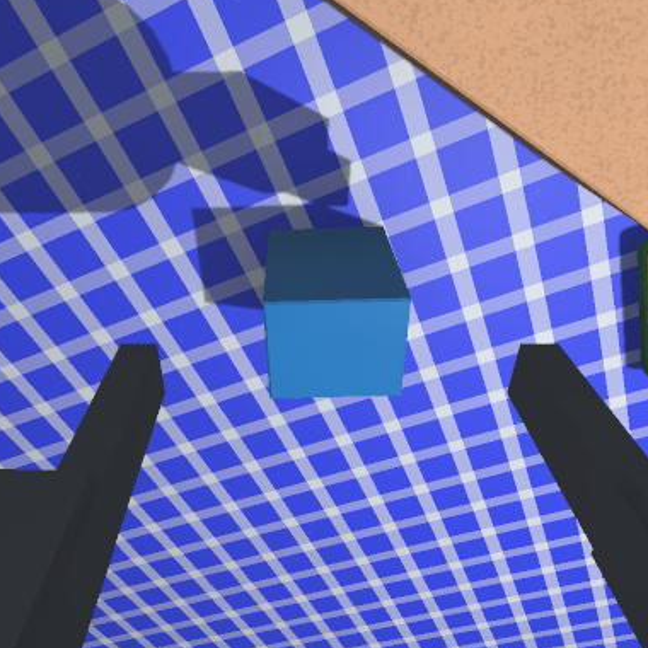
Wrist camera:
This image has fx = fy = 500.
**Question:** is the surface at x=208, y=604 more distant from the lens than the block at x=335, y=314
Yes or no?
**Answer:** yes

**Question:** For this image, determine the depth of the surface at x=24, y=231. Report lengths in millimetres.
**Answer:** 186 mm

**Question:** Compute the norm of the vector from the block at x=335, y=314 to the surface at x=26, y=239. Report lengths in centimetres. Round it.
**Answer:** 13 cm

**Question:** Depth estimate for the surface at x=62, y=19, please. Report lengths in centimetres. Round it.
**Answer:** 15 cm

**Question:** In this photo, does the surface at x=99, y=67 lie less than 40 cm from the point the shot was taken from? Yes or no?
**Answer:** yes

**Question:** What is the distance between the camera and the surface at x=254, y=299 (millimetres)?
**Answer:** 210 mm

